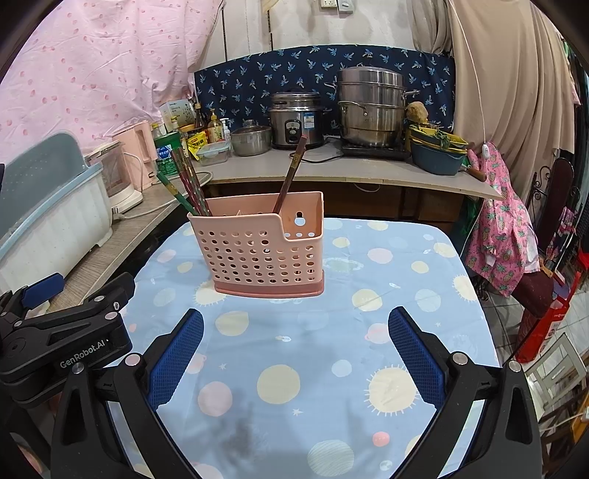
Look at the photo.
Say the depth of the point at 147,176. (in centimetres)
Somewhere near 67.3 centimetres.
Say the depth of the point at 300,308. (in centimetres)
Somewhere near 33.1 centimetres.
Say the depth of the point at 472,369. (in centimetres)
Somewhere near 5.5 centimetres.
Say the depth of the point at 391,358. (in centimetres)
Somewhere near 24.9 centimetres.
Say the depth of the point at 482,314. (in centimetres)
Somewhere near 26.9 centimetres.
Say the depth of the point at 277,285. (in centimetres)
Somewhere near 34.0 centimetres.
